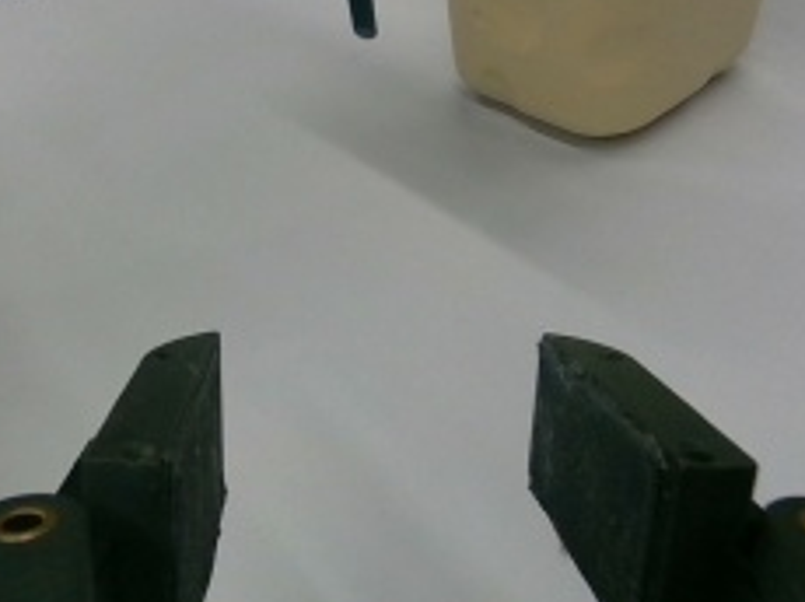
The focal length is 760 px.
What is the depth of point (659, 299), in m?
0.20
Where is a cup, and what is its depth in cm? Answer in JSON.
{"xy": [603, 15], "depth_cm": 21.2}
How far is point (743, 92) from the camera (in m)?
0.25
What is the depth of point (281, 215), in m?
0.26
